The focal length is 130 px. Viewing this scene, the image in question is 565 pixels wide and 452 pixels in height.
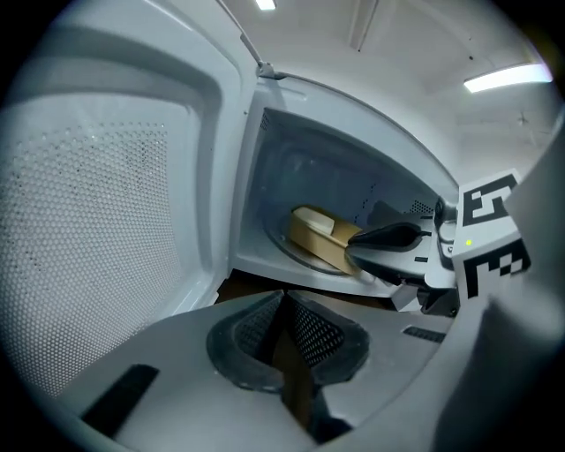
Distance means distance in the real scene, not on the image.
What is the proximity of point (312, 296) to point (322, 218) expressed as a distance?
0.158 m

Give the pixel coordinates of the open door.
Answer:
[98,220]

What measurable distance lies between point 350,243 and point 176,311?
0.213 metres

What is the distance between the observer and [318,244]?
0.660 feet

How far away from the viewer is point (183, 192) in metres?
0.070

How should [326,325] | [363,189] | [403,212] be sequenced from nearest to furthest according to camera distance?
[326,325] → [403,212] → [363,189]

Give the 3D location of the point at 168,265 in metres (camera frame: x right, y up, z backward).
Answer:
(-0.080, -0.028, -0.074)

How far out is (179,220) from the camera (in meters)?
0.075

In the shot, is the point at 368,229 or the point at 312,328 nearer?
the point at 312,328

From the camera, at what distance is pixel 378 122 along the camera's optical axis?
85mm

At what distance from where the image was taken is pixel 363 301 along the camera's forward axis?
21.7 cm

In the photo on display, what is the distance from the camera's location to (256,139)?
107 millimetres

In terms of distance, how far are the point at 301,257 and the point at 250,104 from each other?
0.206 m

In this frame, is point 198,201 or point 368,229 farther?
point 368,229

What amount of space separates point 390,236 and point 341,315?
0.145 m

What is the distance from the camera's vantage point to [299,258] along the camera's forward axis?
0.693 feet

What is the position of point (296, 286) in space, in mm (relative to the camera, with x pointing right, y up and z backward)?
(21, -101, -209)

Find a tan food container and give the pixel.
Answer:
[320, 237]

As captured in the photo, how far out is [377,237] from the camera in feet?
0.505
